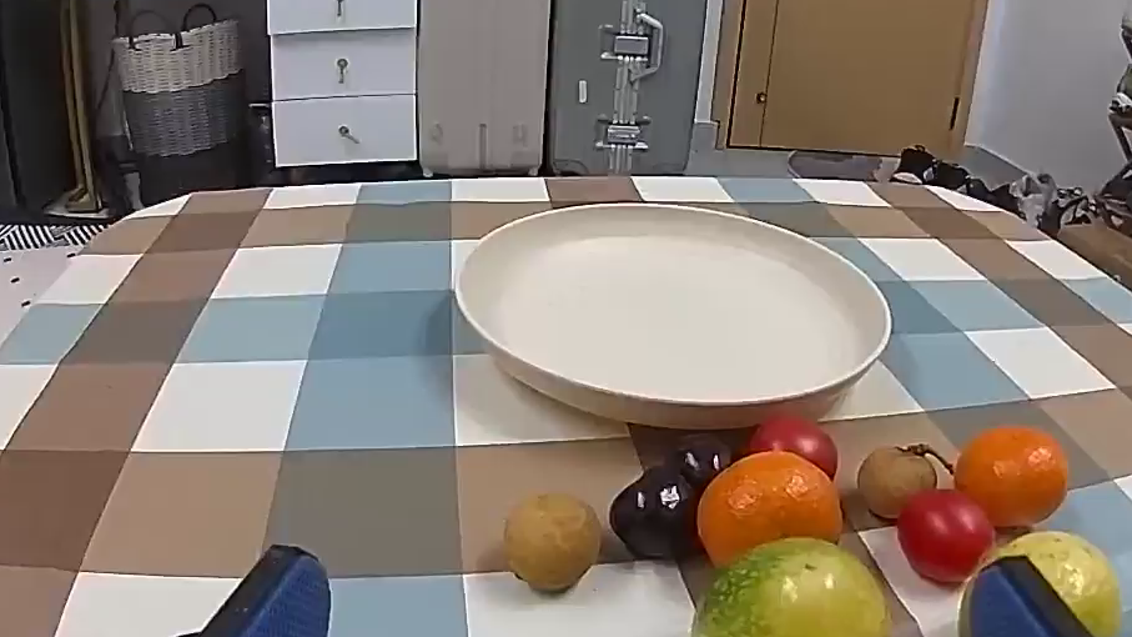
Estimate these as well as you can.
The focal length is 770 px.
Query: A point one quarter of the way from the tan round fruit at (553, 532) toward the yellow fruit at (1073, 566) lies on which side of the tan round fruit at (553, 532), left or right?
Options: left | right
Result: right
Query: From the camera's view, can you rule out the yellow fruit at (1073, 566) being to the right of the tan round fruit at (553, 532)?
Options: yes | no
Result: no
